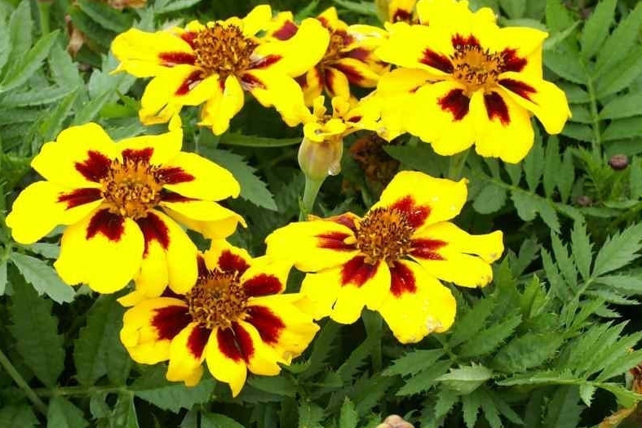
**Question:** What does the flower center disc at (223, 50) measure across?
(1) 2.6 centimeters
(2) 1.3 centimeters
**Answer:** (2) 1.3 centimeters

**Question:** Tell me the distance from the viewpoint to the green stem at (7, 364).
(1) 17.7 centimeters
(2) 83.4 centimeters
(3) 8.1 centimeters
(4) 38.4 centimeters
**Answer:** (4) 38.4 centimeters

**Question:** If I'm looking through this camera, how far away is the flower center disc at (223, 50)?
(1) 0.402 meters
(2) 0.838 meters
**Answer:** (1) 0.402 meters

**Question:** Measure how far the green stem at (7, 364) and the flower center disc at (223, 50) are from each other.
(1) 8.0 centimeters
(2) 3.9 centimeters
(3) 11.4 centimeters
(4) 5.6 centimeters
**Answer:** (1) 8.0 centimeters

